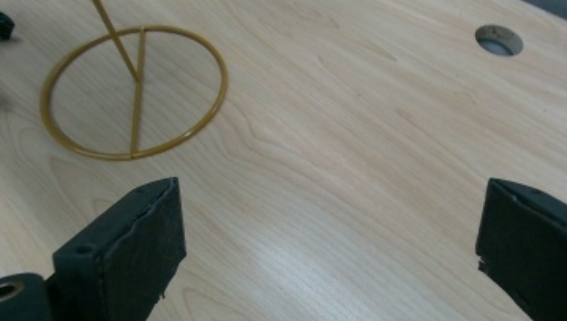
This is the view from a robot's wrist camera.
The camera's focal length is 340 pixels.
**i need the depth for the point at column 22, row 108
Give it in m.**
0.305 m.

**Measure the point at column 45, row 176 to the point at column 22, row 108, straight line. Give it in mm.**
79 mm.

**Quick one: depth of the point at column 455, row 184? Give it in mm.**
266 mm.

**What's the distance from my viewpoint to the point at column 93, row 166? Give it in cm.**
27.4 cm.

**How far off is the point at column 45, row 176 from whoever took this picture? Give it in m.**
0.270 m.

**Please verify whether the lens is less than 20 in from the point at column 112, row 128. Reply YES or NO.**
YES.

